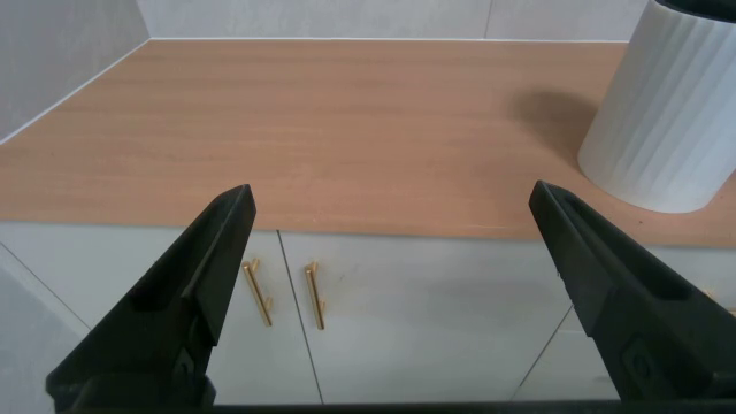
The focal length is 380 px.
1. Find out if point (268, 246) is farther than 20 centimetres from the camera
Yes.
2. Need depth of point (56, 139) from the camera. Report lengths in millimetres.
I'd say 552 millimetres.
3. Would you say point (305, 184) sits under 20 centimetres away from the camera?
No.
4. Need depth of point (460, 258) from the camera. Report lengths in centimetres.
The depth is 45.3 centimetres.
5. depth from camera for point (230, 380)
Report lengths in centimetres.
Maybe 85.0 centimetres.
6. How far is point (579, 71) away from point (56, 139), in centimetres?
That's roughly 92.0 centimetres.
